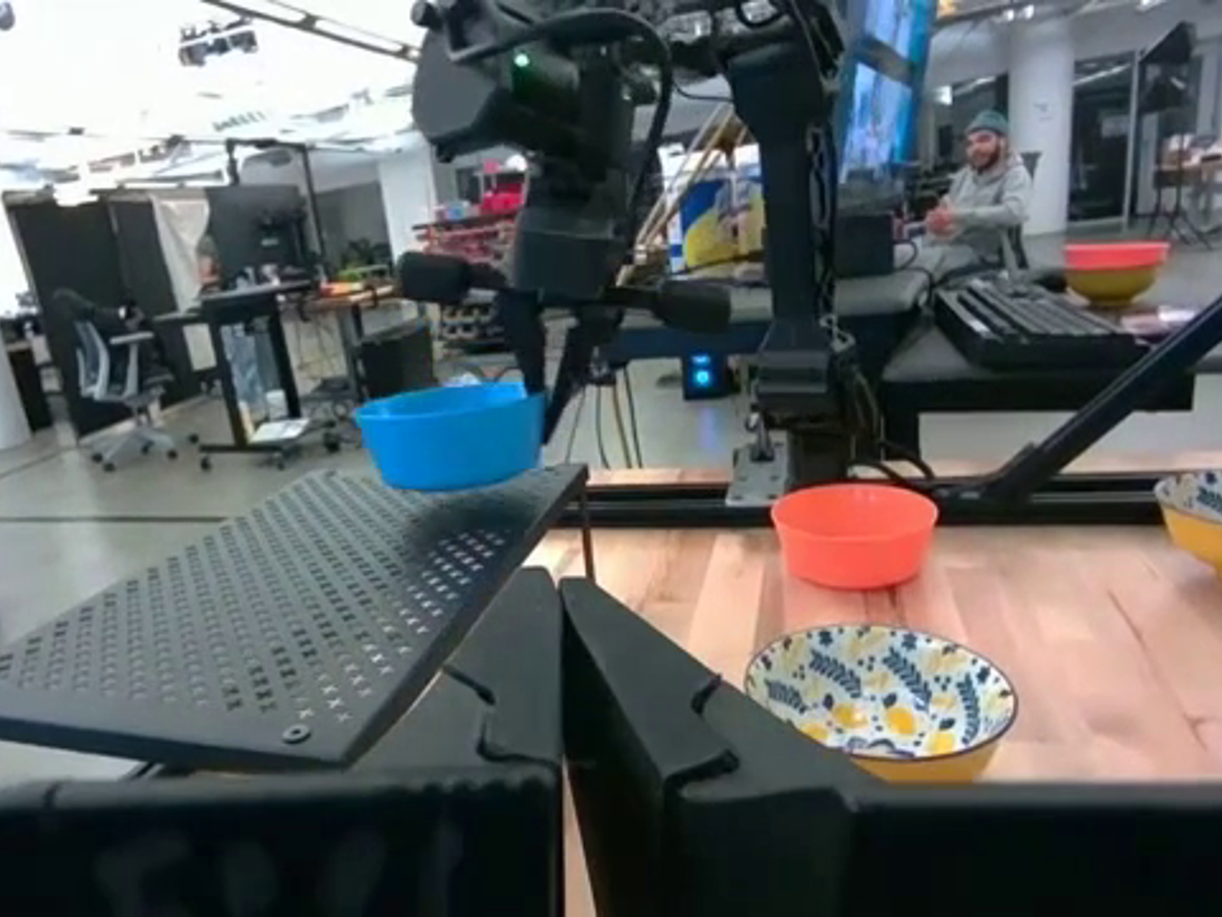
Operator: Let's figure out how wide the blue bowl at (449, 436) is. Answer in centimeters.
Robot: 10.9 cm
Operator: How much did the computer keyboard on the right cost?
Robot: I can't tell its price from a photo.
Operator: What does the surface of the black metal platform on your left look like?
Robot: It is perforated with rows of small cut-out holes.
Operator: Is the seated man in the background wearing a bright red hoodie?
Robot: No, his hoodie is grey.
